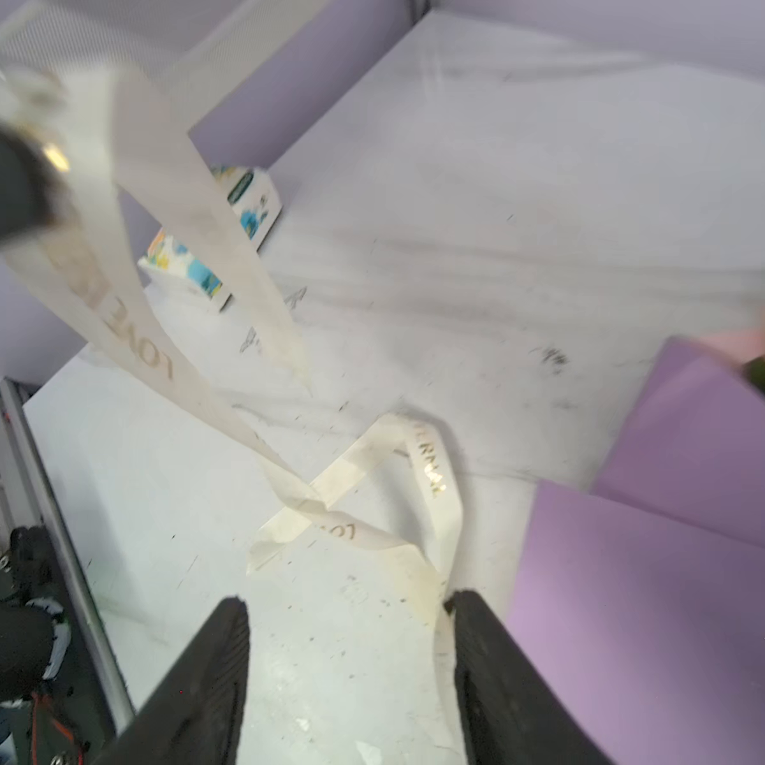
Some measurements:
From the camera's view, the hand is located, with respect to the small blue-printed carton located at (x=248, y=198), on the right.
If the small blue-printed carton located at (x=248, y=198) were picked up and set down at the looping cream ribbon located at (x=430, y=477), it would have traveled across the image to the right.
